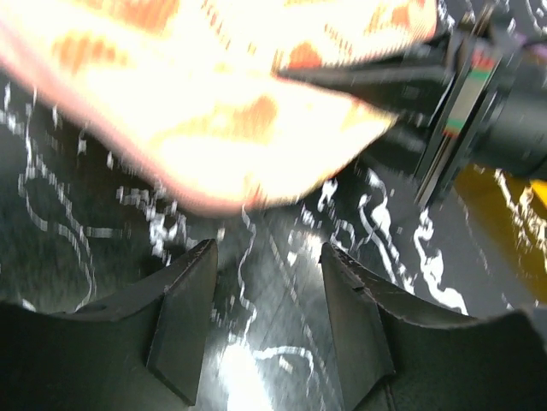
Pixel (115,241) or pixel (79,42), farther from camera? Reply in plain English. Pixel (115,241).
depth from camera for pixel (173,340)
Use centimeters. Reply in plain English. Around 8.7 cm.
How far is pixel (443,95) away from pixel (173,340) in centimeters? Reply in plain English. Estimated: 13.6 cm.
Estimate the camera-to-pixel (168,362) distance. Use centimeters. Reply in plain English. Depth: 8.3 cm.
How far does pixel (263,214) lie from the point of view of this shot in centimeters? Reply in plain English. 21.4 cm.
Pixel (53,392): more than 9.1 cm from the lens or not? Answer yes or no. No.
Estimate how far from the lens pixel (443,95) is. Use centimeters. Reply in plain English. It's roughly 13.7 cm from the lens.
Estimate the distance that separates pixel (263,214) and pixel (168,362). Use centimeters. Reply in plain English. roughly 13.7 cm
